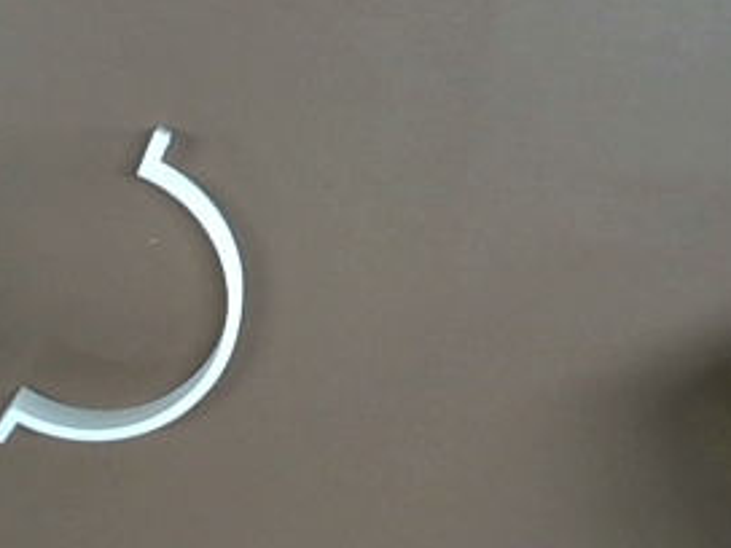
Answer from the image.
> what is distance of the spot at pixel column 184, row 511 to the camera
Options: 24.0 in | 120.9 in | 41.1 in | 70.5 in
24.0 in
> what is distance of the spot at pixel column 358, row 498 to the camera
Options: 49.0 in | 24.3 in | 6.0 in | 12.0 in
24.3 in
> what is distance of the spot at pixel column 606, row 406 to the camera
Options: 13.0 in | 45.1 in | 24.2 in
24.2 in
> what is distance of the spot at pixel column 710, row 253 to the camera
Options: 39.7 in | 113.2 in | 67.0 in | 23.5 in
23.5 in
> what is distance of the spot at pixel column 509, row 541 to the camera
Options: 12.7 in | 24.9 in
24.9 in
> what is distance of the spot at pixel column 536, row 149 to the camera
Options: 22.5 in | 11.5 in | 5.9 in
22.5 in
